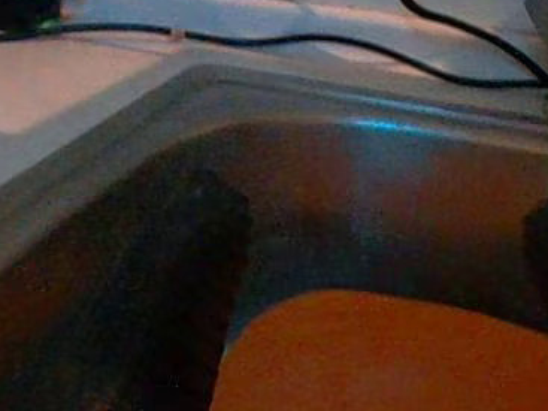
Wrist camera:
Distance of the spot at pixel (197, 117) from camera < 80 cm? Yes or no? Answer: yes
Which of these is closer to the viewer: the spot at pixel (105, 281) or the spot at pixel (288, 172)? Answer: spot at pixel (105, 281)
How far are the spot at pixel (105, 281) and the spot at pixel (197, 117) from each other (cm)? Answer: 28.6
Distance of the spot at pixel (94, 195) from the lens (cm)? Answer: 27.7
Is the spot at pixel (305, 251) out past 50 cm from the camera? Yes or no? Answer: no
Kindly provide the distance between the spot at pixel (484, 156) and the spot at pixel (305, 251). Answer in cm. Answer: 13.3
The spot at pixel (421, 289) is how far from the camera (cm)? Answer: 39.8
